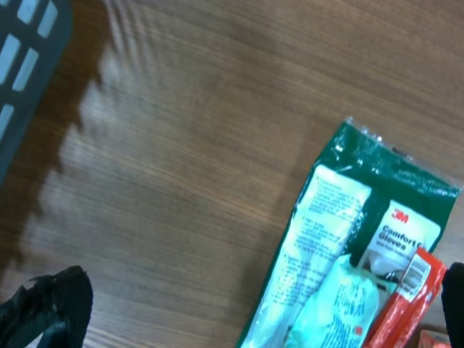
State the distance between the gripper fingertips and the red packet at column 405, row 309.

Distance is 0.187 m.

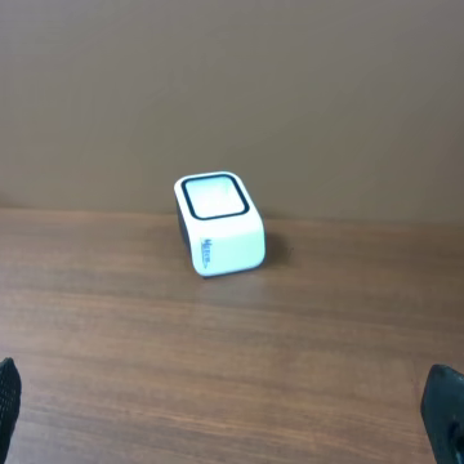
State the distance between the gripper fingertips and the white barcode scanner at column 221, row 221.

Distance is 0.394 m.

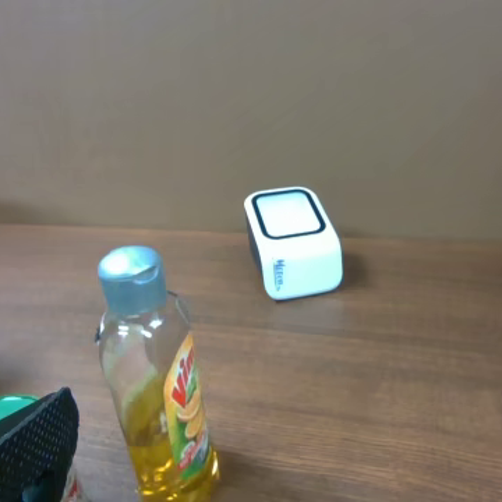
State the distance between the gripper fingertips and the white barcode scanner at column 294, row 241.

Distance is 0.391 m.

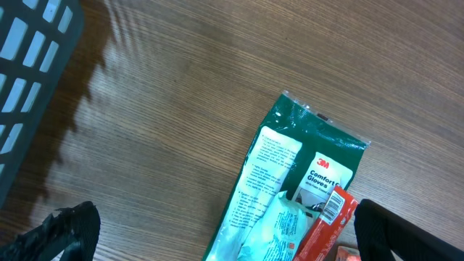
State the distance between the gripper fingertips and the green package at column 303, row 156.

Distance is 0.195 m.

